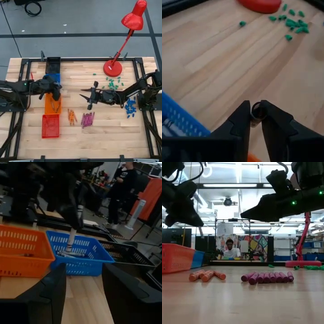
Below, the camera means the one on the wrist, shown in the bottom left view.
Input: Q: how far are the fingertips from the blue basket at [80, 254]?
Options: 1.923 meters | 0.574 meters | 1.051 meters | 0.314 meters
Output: 0.314 meters
